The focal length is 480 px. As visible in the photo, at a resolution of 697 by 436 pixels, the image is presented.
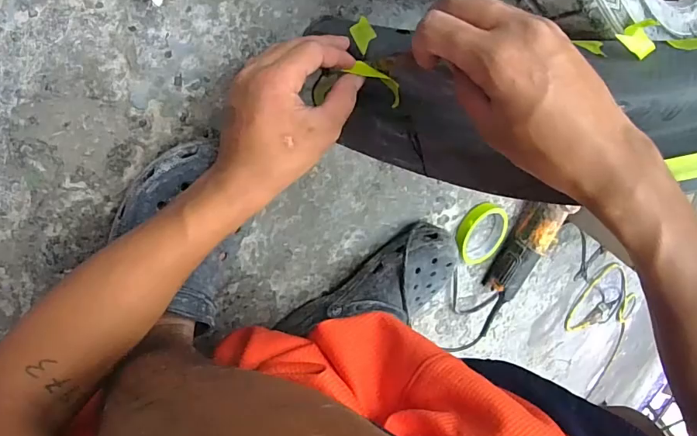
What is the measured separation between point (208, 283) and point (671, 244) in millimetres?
343

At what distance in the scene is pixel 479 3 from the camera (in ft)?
0.730

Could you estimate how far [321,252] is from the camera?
54.3cm

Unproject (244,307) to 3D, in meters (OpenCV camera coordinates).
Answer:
(-0.116, 0.102, 0.524)

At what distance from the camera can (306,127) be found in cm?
32.2

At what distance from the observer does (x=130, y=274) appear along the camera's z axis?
11.17 inches

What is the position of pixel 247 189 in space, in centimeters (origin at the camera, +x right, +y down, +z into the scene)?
(-6.8, -1.9, 31.8)

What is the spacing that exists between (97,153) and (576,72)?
13.97 inches

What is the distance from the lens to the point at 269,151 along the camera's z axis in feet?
1.035

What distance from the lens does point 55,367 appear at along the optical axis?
0.784 ft

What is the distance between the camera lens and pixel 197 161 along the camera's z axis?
362 mm

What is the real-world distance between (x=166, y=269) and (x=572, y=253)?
0.823m

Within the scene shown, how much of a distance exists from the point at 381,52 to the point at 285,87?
3.75 inches

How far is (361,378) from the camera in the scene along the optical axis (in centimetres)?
35.5

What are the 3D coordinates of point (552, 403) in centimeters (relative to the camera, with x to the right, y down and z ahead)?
(15.5, 12.8, 30.8)

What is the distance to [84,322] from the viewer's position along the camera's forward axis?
0.843 feet
